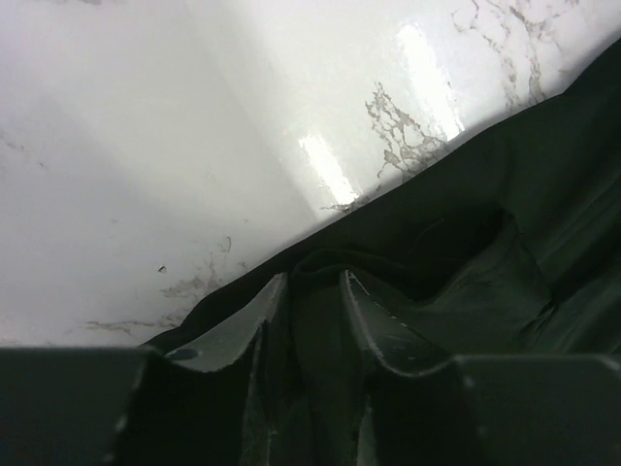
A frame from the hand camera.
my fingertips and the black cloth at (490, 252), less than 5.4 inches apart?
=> Yes.
